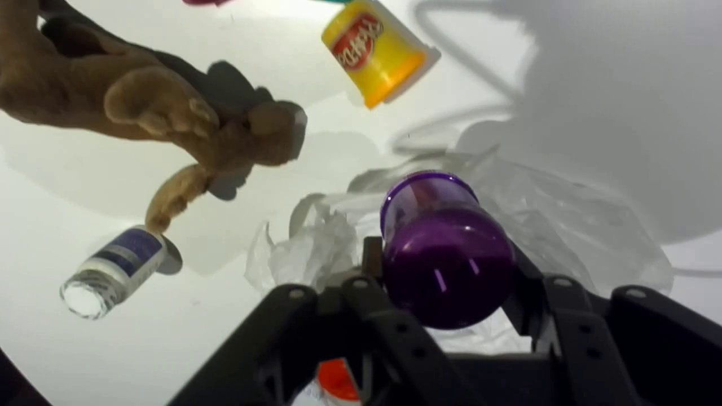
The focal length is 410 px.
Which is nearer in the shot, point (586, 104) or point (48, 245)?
point (586, 104)

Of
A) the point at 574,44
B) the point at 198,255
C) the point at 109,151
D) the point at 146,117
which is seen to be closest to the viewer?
the point at 146,117

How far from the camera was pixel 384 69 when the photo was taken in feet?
0.808

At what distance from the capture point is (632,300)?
115 mm

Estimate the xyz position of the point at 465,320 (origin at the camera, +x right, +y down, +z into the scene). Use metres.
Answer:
(0.036, 0.040, 0.144)

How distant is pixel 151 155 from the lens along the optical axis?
35.4 centimetres

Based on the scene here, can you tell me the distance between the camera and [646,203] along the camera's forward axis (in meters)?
0.313

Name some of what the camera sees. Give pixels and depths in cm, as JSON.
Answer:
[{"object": "purple tub", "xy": [448, 265], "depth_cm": 13.9}]

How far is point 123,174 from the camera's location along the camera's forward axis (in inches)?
14.45

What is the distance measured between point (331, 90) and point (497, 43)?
0.389ft

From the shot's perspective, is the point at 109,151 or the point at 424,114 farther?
the point at 109,151

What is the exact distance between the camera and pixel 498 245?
5.43 inches

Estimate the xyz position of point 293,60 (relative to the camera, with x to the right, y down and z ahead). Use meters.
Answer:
(-0.050, -0.105, 0.298)

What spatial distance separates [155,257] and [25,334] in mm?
274

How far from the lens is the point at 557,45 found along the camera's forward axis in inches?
10.64

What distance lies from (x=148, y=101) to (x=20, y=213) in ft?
0.906

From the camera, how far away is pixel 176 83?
25.4cm
